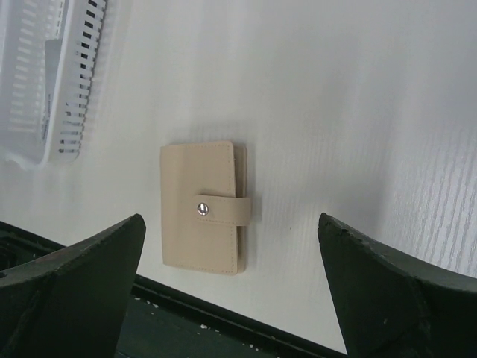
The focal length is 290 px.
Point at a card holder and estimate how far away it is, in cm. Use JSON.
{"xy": [206, 209], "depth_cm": 22.8}
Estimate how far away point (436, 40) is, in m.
0.17
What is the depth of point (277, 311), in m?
0.23
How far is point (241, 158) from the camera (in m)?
0.23
